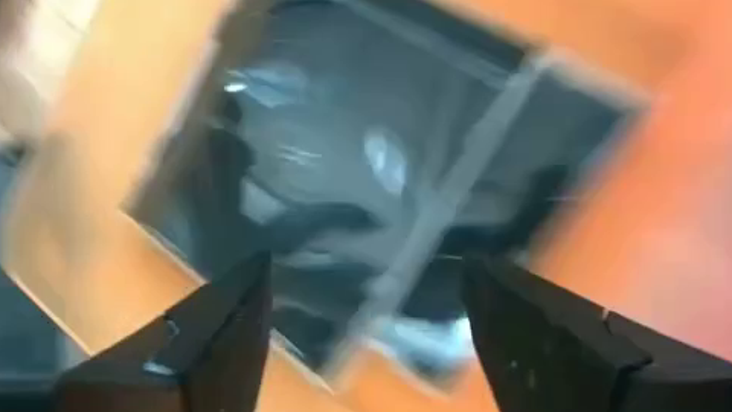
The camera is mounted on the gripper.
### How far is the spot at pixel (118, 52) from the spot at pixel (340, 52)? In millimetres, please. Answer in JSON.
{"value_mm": 117}

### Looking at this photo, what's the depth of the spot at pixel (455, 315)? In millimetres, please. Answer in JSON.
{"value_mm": 184}

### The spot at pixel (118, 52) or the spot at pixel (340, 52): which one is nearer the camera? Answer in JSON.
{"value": "spot at pixel (340, 52)"}

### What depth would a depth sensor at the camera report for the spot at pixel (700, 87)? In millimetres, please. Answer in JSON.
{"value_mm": 163}

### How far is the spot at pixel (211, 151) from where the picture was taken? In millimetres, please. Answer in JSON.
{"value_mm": 214}

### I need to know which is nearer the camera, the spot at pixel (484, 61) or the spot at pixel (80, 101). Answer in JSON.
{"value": "spot at pixel (484, 61)"}

